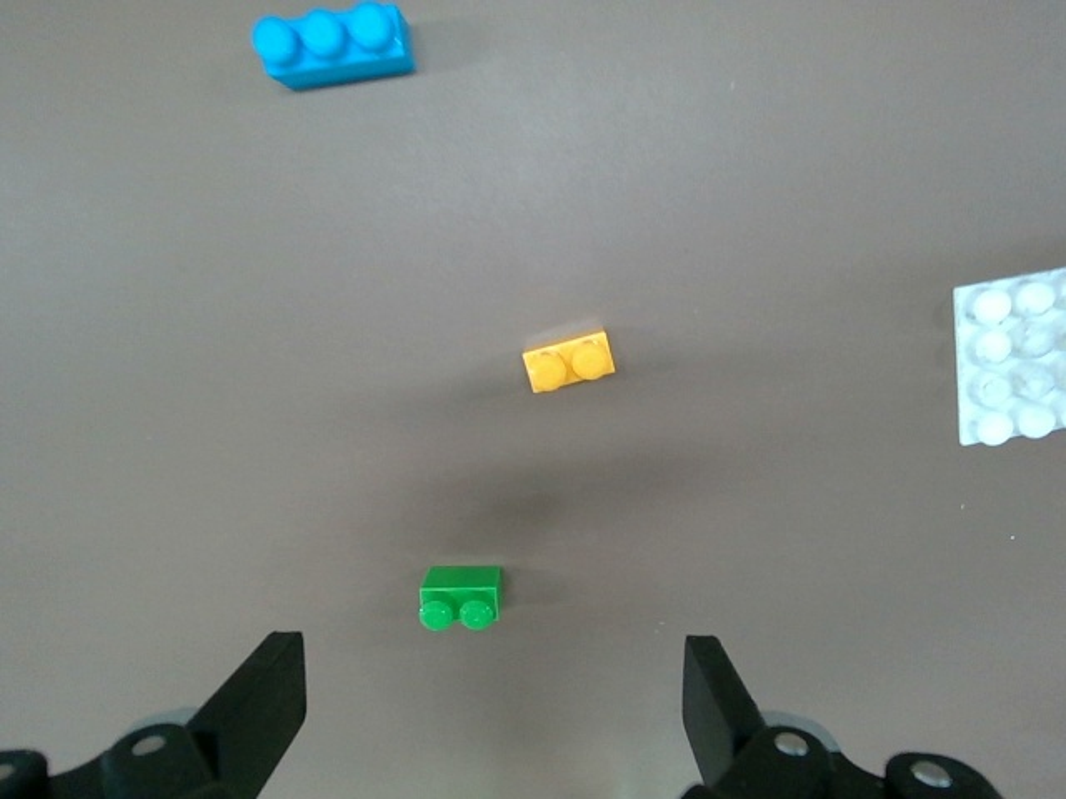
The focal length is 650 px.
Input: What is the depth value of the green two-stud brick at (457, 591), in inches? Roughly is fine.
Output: Approximately 20 in.
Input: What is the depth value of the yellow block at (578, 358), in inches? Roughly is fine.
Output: Approximately 18 in.
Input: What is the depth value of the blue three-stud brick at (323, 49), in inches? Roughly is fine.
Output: Approximately 16 in.
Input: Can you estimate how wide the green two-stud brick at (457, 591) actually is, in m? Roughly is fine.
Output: Something like 0.06 m.
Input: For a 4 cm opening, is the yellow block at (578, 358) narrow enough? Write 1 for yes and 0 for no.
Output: 1
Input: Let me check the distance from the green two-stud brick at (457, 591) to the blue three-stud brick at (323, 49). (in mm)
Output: It comes to 398 mm.
